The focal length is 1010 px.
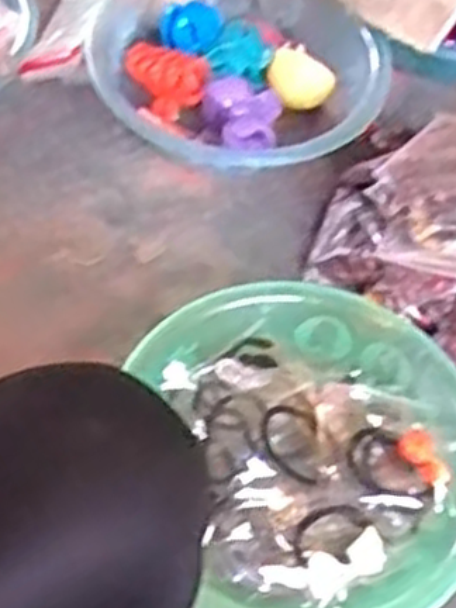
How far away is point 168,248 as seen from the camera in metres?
0.782

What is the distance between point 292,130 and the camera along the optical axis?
0.850 meters

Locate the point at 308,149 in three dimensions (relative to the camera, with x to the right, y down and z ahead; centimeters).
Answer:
(6.1, -11.8, 78.0)

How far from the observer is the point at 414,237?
0.724 meters

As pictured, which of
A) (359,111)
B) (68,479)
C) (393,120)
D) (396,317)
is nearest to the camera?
(68,479)

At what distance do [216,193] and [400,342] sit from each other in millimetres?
198

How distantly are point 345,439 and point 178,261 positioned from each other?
21.1 cm

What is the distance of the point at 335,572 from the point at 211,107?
38.8cm

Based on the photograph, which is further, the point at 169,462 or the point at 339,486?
the point at 339,486

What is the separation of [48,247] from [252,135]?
0.596 ft

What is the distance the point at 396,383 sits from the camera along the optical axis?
0.693 metres

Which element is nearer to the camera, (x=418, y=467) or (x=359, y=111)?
(x=418, y=467)

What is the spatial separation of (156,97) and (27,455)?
1.568ft

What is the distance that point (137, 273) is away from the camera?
0.770m

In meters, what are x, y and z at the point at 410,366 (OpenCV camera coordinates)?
(0.125, 0.043, 0.707)

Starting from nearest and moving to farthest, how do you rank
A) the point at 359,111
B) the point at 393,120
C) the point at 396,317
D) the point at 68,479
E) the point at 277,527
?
the point at 68,479, the point at 277,527, the point at 396,317, the point at 359,111, the point at 393,120

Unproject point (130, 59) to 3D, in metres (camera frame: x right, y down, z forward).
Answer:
(-0.081, -0.200, 0.826)

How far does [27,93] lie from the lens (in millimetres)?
843

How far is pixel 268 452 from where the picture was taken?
0.643m

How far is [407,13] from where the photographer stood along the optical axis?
2.637 feet

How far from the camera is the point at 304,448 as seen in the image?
0.647 m

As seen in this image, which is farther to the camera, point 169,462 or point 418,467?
point 418,467

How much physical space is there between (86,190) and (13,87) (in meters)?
0.117
